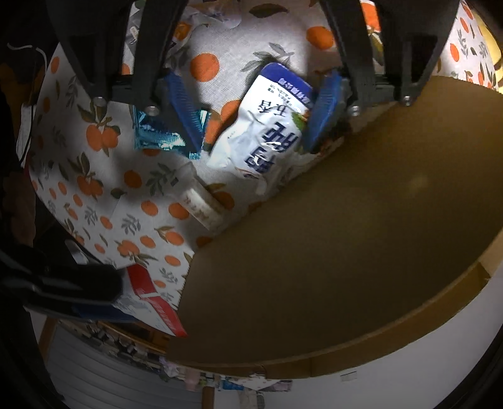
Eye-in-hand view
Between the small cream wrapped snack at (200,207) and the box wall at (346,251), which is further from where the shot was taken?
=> The small cream wrapped snack.
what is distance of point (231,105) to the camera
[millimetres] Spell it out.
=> One hundred nineteen millimetres.
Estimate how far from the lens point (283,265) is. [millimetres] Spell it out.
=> Ninety-three millimetres.
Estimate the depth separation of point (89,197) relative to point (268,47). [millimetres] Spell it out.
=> Sixty-nine millimetres.
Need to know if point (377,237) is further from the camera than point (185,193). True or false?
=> False.
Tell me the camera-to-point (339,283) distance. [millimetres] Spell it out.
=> Sixty-two millimetres.
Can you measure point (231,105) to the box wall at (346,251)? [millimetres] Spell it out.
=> One hundred ten millimetres.
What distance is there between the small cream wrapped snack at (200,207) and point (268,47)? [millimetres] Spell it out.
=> One hundred twenty-seven millimetres.
